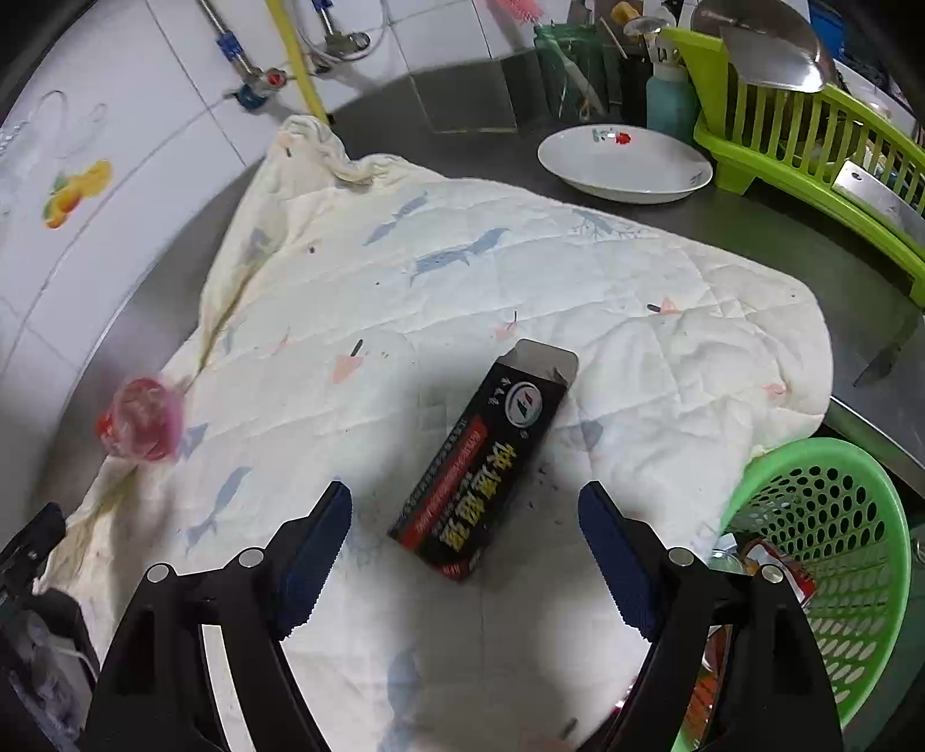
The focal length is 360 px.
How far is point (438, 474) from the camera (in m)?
0.169
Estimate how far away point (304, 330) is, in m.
0.284
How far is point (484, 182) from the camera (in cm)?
32.3
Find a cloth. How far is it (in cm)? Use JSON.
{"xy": [521, 278], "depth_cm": 24.2}
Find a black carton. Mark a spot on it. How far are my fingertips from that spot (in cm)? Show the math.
Where the fingertips would meet: at (464, 492), depth ≈ 12.9 cm
Black carton: at (483, 463), depth ≈ 16.4 cm
Ahead = object depth − fingertip depth = 16.4 − 12.9 = 3.5 cm
Right of the fingertips ≈ 0.9 cm
Down from the fingertips ≈ -0.4 cm
Distance = √(ahead² + right² + down²) = √(3.5² + 0.9² + (-0.4)²) = 3.6 cm
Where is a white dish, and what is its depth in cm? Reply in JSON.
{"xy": [625, 159], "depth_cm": 30.5}
